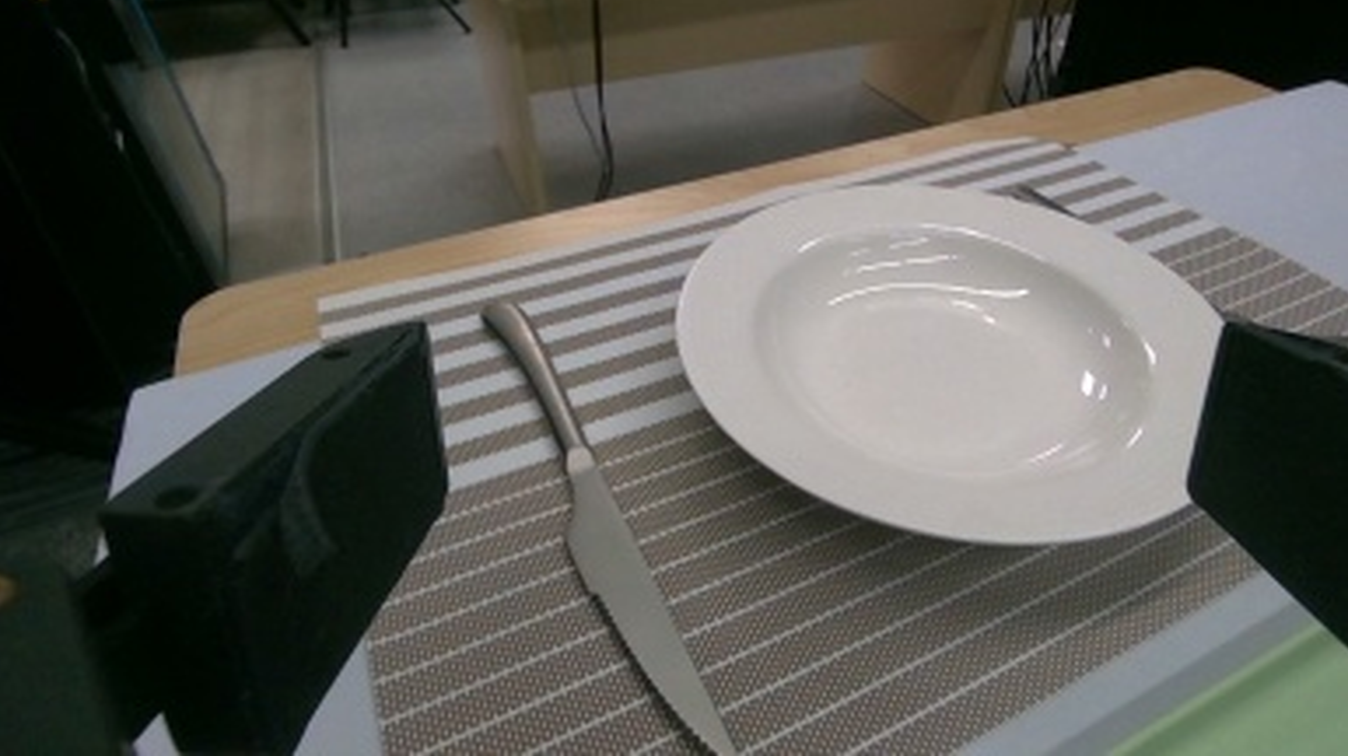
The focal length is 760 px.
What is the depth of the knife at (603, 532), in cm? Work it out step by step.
Real span ≈ 2.0 cm
Edge pixels: (570, 549), (624, 523)
Apparent span = √((624 − 570)² + (549 − 523)²) = 60 px
Distance from the camera = focal length × real span / apparent span = 760 × 2.0 / 60 = 25.3 cm
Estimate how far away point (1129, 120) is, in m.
0.573
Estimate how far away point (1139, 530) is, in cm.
26.2
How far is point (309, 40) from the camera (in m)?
2.767
